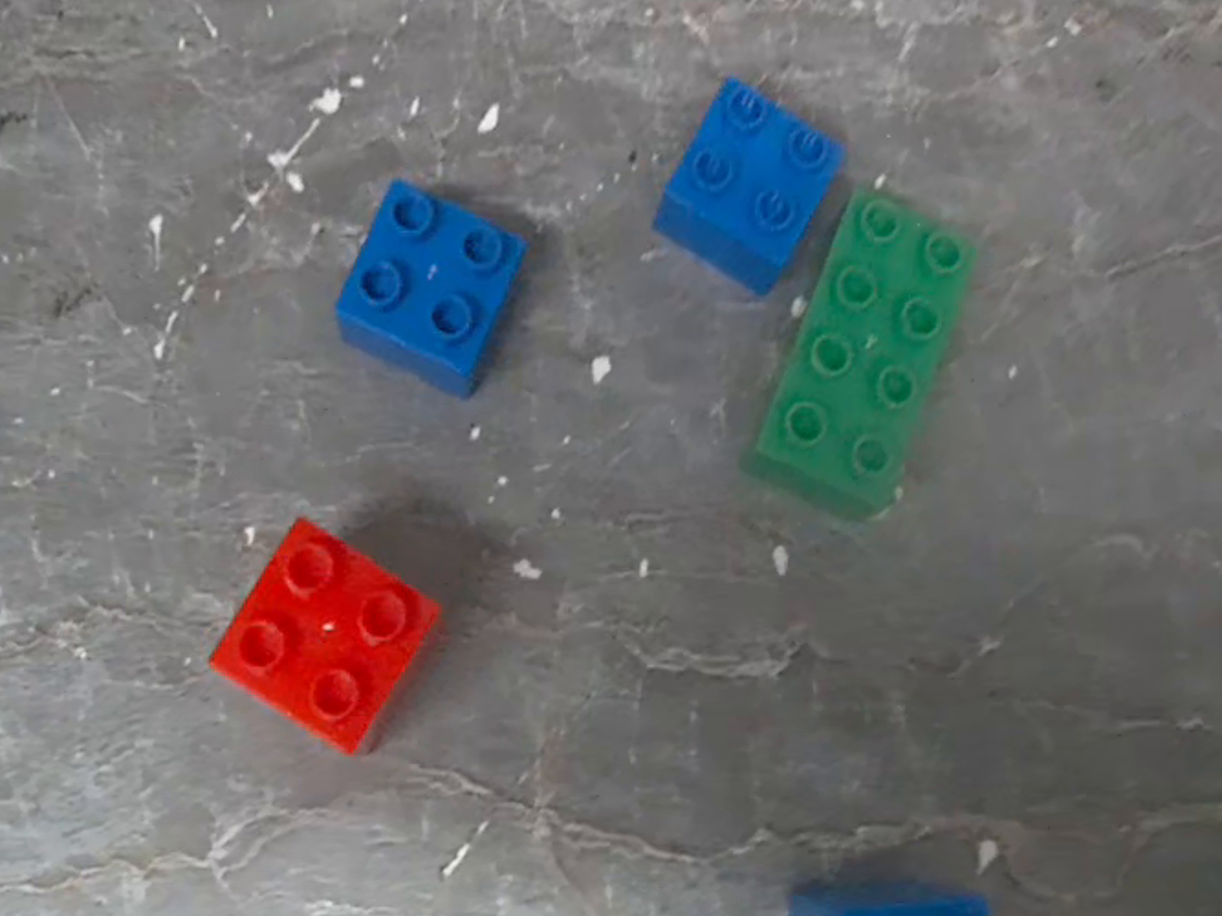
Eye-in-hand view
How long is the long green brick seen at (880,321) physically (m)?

0.067

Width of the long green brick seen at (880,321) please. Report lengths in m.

0.032

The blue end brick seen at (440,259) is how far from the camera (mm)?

267

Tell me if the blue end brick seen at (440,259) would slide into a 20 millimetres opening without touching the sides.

nope

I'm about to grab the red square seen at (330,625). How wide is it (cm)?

3.2

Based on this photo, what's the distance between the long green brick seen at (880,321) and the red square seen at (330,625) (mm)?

137

